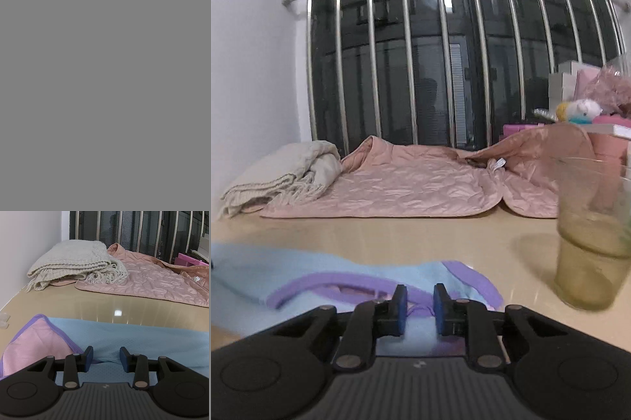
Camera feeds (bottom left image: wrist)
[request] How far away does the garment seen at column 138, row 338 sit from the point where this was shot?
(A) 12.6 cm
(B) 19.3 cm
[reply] B
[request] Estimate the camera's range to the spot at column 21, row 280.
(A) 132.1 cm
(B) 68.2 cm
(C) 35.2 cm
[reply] C
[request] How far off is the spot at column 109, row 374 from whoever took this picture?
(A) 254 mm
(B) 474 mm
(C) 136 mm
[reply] C
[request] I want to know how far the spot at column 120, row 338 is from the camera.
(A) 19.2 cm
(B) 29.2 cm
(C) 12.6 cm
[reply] A
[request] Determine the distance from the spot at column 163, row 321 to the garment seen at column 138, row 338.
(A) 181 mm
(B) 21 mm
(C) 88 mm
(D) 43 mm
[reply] C
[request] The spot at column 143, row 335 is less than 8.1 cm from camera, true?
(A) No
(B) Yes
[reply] A
